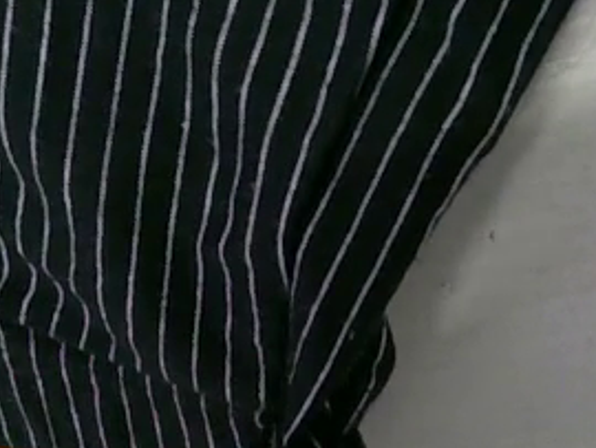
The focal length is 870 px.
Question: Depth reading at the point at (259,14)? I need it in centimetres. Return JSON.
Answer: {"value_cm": 12.3}

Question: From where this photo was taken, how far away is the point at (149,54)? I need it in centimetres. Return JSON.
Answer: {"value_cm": 13.0}

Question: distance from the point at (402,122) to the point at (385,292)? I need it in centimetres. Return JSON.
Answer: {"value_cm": 2.7}

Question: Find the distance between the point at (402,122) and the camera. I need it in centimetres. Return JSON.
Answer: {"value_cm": 12.2}

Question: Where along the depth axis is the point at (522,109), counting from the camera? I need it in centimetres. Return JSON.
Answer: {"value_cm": 11.9}

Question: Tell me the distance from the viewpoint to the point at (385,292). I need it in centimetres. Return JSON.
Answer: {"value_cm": 13.3}

